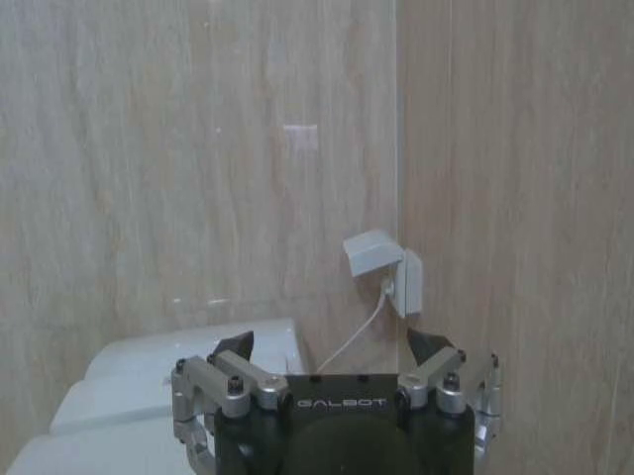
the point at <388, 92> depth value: 75.3 centimeters
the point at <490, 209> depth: 44.9 centimeters
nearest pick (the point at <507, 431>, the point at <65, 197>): the point at <507, 431>
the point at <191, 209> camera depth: 74.4 centimeters
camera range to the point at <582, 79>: 30.9 centimeters
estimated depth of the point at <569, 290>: 33.2 centimeters
